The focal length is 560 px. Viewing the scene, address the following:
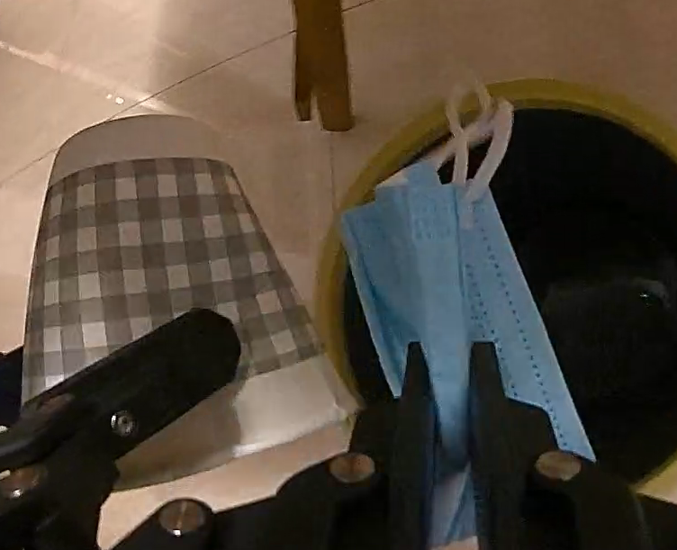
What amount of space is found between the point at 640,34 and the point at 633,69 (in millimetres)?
41

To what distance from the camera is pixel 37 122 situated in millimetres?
1211

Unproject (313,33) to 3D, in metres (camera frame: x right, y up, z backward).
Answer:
(-0.022, 0.169, -0.364)

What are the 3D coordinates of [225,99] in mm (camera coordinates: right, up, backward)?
(-177, 258, -791)

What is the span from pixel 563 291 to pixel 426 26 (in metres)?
0.357

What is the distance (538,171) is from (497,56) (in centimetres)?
26.2

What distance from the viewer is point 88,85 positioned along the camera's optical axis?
1.063 m

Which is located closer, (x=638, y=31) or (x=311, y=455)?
(x=638, y=31)

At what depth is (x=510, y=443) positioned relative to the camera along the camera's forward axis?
0.085m

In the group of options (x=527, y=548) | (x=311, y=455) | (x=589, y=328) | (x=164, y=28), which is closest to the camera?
(x=527, y=548)

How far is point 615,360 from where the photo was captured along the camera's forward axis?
0.412 meters

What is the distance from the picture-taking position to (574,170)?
1.108 feet

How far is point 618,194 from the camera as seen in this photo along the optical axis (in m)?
0.355

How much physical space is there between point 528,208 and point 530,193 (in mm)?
20

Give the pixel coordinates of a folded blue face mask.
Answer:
[432, 287]

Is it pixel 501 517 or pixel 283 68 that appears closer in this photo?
pixel 501 517

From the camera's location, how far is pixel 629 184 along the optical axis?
1.063 feet

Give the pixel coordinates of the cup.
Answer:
[154,260]

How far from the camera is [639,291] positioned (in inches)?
15.71
